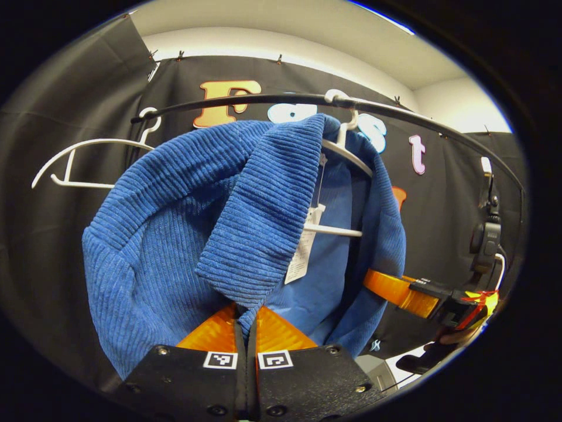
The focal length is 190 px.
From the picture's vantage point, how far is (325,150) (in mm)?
190

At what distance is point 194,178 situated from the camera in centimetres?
11.0

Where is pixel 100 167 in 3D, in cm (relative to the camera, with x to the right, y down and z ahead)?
(-68.4, -20.6, 45.3)

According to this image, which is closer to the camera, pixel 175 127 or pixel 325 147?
pixel 325 147

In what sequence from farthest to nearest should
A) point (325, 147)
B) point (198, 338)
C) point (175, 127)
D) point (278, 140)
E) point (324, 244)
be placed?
point (175, 127) → point (324, 244) → point (325, 147) → point (278, 140) → point (198, 338)

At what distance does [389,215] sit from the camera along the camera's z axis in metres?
0.207

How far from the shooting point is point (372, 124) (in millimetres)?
753

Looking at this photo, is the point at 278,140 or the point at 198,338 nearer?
the point at 198,338

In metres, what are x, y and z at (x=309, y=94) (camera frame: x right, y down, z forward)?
(0.045, -0.167, 0.195)

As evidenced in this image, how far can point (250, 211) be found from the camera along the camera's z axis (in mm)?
105

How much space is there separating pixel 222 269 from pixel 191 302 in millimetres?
63

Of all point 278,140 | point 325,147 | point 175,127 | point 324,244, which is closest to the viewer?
point 278,140

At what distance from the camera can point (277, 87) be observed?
0.691 meters

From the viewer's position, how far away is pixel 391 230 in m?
0.207

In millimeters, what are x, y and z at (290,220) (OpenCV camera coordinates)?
(6, 6, 110)

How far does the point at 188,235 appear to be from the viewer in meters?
0.121

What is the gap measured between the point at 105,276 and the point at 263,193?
11.7 centimetres

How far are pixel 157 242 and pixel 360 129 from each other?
0.911 m

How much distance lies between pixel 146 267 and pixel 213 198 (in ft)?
0.252

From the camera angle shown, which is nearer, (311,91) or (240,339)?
(240,339)

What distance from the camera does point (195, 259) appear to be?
0.404 ft

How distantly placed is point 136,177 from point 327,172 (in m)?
0.188

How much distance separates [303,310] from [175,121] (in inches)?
33.99
